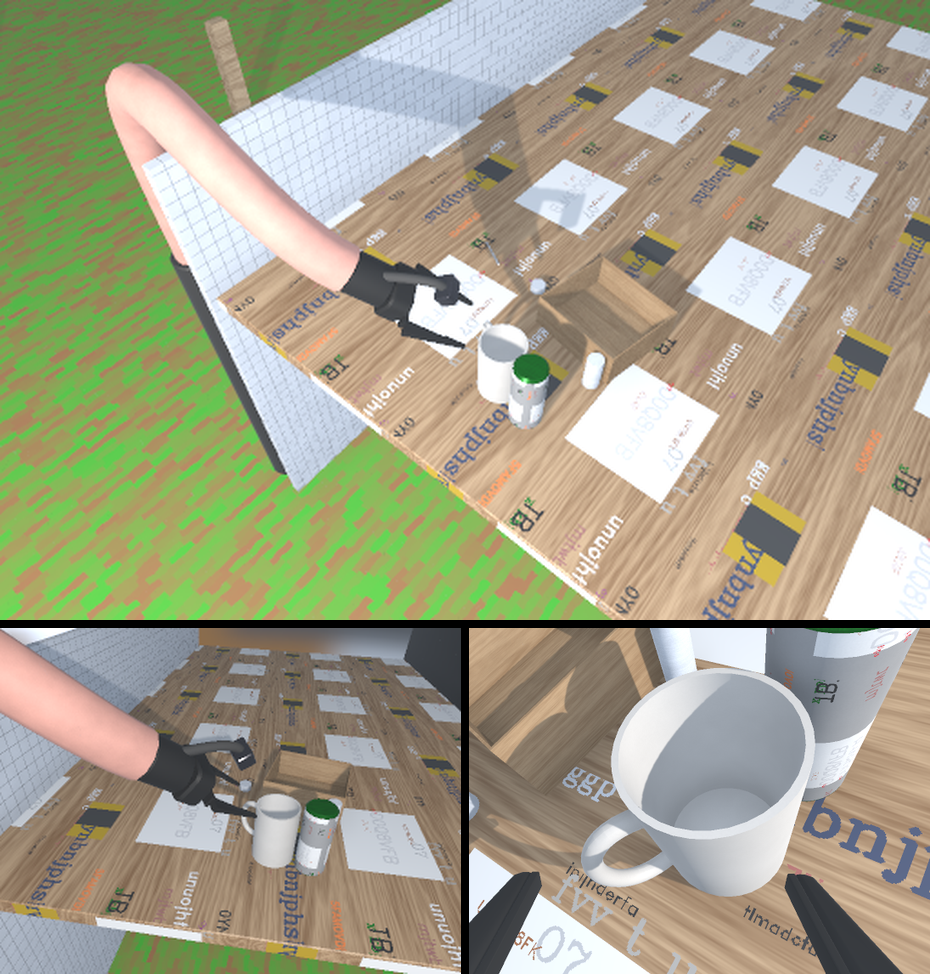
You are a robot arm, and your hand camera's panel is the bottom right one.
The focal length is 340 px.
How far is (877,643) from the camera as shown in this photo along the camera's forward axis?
11.8cm

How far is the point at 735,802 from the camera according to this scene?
0.760ft

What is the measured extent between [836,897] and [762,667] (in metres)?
0.18

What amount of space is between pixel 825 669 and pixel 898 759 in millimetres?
135

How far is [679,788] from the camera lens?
21.3 cm

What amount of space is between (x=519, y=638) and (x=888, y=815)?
0.36 meters

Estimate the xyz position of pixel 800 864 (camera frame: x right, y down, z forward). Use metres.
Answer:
(0.060, 0.039, 0.213)

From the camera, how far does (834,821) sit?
221 millimetres

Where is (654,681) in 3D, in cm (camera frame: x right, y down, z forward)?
(-4.0, -10.4, 29.0)

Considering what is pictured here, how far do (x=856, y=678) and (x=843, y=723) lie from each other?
2.7 cm

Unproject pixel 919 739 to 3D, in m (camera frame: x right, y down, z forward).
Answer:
(0.140, -0.040, 0.238)

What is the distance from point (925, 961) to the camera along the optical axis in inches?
7.27

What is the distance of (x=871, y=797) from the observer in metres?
0.23

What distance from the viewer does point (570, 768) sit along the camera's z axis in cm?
26.5

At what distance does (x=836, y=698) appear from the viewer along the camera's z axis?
140 mm

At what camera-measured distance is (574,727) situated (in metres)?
0.25
